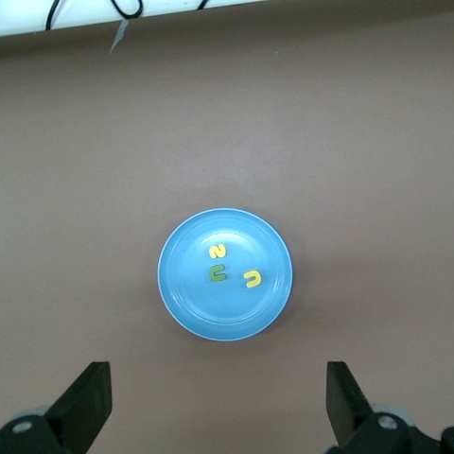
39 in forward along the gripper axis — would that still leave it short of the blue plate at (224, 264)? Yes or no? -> no
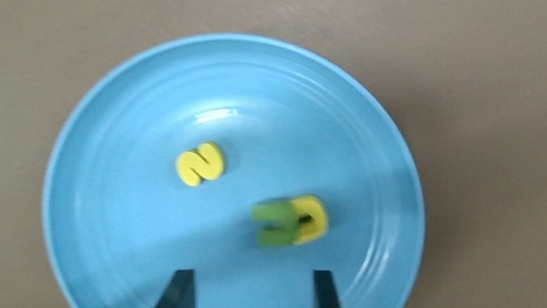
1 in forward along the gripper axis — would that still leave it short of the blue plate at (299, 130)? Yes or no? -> yes
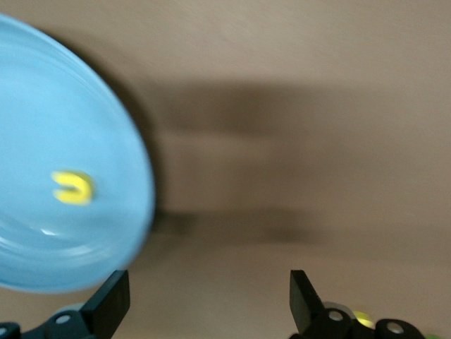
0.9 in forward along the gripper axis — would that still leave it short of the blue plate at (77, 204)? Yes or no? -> yes
